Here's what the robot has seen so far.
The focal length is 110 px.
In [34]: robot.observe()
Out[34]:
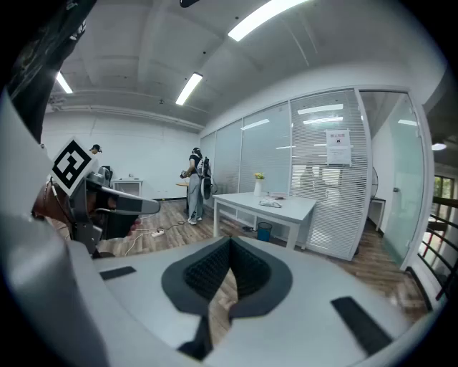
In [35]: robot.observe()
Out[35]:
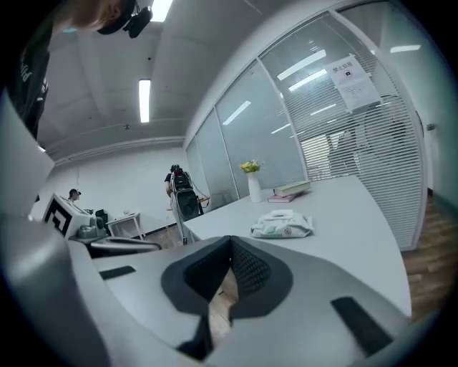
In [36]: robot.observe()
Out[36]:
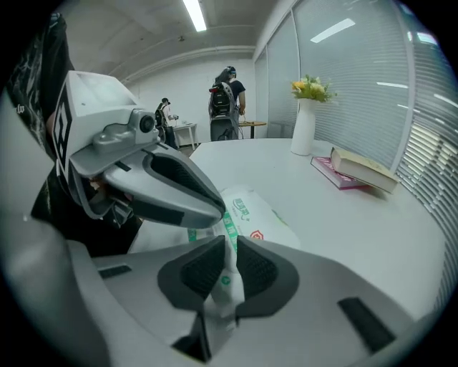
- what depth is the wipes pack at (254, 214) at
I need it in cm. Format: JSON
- {"answer_cm": 14}
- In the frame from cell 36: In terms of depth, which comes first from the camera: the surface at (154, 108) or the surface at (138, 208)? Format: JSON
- {"answer": "surface at (138, 208)"}
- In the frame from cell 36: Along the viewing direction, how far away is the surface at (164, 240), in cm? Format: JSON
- {"answer_cm": 16}
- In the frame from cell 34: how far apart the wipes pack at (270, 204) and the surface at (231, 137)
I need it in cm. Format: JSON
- {"answer_cm": 226}
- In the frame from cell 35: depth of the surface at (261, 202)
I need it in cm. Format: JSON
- {"answer_cm": 78}
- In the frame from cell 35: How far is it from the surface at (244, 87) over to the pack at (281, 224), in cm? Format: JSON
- {"answer_cm": 174}
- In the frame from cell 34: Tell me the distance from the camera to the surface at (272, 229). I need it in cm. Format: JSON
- {"answer_cm": 180}
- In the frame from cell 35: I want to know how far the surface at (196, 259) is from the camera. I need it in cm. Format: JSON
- {"answer_cm": 6}
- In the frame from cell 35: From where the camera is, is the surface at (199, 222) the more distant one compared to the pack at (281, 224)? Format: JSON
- {"answer": true}
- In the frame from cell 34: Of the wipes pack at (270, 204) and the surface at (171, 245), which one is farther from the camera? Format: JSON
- {"answer": "surface at (171, 245)"}
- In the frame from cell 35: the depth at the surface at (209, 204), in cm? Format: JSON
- {"answer_cm": 293}
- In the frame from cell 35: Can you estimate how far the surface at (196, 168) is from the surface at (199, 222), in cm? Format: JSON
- {"answer_cm": 273}
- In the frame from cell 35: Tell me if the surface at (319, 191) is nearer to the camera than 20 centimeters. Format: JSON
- {"answer": false}
